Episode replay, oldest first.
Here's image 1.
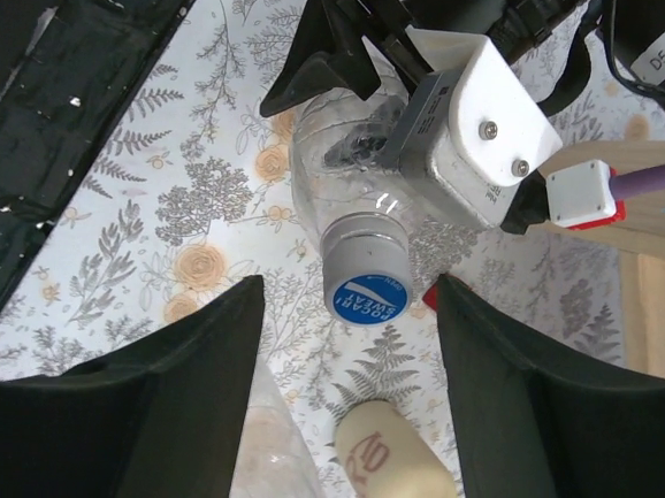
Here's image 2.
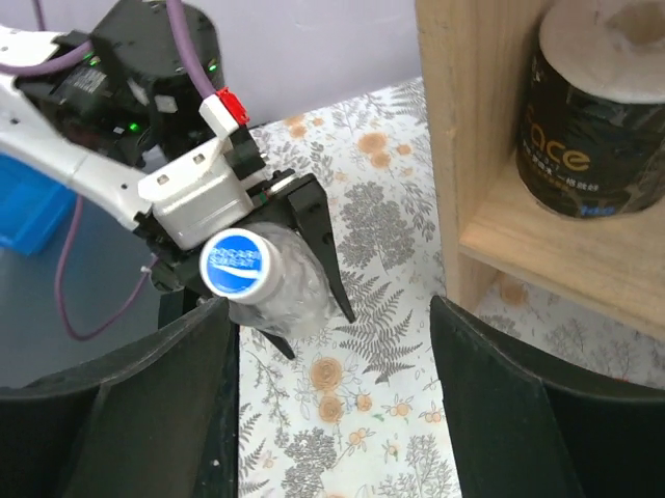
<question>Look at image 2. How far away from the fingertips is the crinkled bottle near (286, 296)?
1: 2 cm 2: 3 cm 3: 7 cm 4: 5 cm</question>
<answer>4</answer>
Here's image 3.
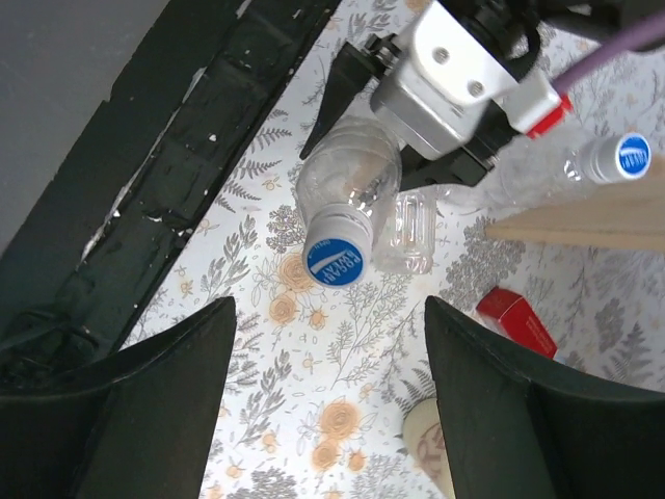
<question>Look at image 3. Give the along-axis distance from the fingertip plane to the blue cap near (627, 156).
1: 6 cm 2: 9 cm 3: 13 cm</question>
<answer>3</answer>
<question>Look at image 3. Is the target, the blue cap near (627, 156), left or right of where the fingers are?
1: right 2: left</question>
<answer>1</answer>
